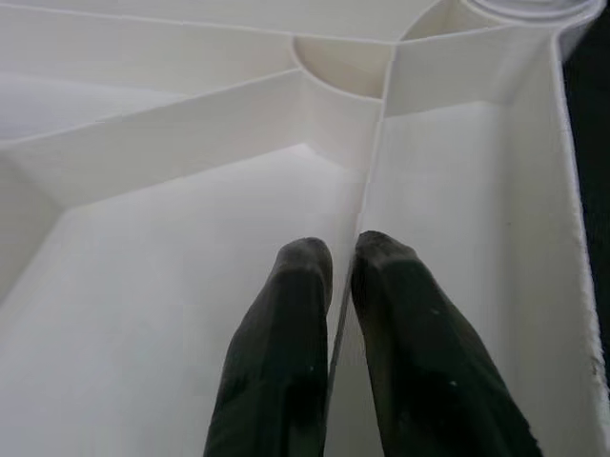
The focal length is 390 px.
> Find the distance between pixel 278,298 and the camera.
Approx. 2.7 inches
> Find the distance between pixel 344,168 and the camera.
Approx. 6.1 inches
> Find the distance between pixel 255,196 and the camera.
Approx. 6.0 inches
> Find the distance between pixel 303,322 and the camera.
Approx. 2.6 inches
